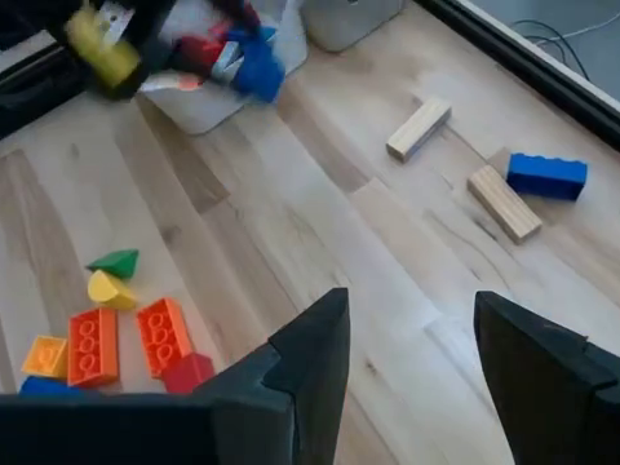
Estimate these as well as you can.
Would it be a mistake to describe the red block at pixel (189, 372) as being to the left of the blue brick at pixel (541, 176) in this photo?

No

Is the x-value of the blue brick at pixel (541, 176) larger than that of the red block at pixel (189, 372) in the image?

Yes

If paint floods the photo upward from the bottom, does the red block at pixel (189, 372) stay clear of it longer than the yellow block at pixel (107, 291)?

No

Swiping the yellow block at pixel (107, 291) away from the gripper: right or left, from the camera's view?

Left

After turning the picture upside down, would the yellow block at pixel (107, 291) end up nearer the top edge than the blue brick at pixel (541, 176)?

Yes

